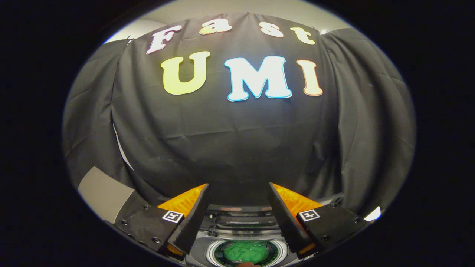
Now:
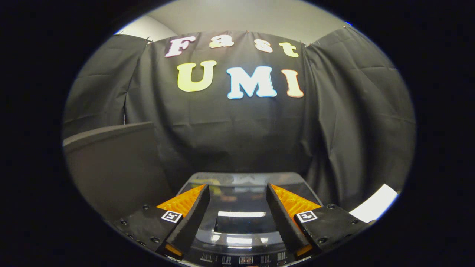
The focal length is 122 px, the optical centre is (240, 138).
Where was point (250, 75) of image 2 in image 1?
[256, 68]
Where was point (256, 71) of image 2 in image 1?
[264, 62]
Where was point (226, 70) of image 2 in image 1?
[224, 62]
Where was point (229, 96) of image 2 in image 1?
[230, 98]
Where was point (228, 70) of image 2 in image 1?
[226, 62]
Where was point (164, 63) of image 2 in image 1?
[146, 61]
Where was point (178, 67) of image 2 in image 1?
[162, 64]
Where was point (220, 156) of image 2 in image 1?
[224, 169]
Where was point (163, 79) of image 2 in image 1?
[147, 83]
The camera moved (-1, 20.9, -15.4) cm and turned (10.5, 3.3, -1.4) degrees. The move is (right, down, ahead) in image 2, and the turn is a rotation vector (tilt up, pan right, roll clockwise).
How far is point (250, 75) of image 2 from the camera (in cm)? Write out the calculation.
Same point in image 1: (256, 68)
Lens distortion: too large to triangulate
Estimated depth ≈ 80.0 cm
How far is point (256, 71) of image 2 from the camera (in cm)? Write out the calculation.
Same point in image 1: (264, 62)
Lens distortion: too large to triangulate
Estimated depth ≈ 79.5 cm
